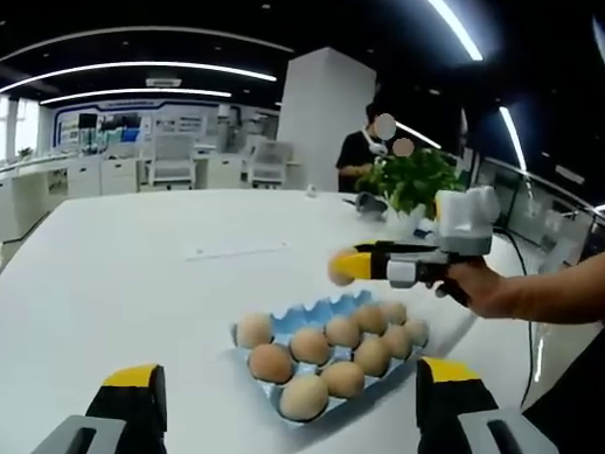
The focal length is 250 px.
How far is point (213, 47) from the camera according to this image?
127.76 inches

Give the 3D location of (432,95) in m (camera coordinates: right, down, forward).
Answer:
(2.316, -2.378, 3.515)

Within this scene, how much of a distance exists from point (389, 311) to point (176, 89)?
6750 millimetres

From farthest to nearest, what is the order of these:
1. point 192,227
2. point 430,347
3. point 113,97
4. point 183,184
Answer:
point 113,97 → point 183,184 → point 192,227 → point 430,347

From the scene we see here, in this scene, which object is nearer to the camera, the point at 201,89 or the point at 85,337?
the point at 85,337

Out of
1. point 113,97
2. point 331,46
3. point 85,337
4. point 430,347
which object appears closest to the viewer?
point 85,337

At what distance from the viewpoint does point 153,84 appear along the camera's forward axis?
4521 mm

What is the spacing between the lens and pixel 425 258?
239 mm

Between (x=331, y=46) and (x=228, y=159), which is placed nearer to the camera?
(x=228, y=159)

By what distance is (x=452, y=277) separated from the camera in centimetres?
23.1

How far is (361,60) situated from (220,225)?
3.745 metres

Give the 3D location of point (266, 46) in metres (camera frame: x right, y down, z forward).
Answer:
(-0.504, -2.919, 3.176)

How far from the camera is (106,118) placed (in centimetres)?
354.8

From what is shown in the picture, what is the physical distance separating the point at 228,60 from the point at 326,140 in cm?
274.2

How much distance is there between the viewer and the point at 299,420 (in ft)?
0.532

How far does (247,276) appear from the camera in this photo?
420mm

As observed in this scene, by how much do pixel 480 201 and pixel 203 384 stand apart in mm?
337

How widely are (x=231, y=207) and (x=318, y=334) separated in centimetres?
64.4

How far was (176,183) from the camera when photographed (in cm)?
224.1

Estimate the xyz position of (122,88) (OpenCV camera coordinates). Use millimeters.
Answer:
(-4134, -3456, 4026)

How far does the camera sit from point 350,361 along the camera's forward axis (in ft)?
0.761

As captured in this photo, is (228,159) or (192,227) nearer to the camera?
(192,227)

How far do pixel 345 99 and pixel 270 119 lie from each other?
3.736 m
